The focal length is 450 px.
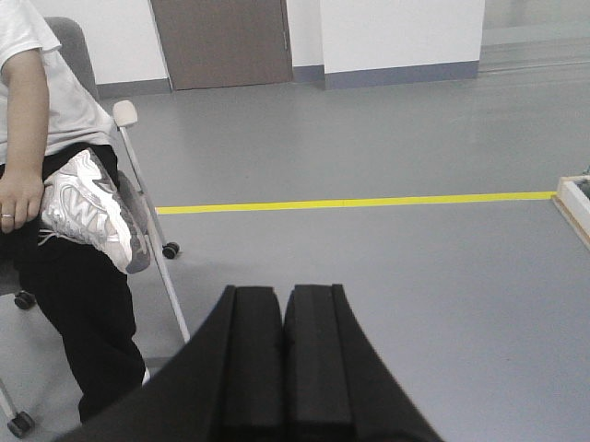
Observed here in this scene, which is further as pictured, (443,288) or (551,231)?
(551,231)

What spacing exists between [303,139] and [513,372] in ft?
5.368

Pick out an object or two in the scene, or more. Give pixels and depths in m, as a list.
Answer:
- seated person (64, 203): 0.854 m
- brown door (222, 41): 3.335 m

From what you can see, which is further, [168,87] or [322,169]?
[168,87]

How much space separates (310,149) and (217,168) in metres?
0.490

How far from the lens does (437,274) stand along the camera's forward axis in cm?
144.2

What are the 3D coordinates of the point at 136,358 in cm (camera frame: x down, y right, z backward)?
(36.1, -33.7, -104.6)

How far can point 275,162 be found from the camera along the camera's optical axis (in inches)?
90.55

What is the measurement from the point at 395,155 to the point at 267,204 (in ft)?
2.275

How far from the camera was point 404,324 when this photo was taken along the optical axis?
50.61 inches

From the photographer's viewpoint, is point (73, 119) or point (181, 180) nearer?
point (73, 119)

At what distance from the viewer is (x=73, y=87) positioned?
1145mm

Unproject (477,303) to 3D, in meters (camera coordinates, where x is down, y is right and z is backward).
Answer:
(0.297, 0.552, -1.320)

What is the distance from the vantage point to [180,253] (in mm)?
1724

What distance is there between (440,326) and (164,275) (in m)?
0.760

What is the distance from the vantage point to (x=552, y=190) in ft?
5.813

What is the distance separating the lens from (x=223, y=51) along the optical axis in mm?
3371

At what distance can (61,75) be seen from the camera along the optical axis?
3.654 feet
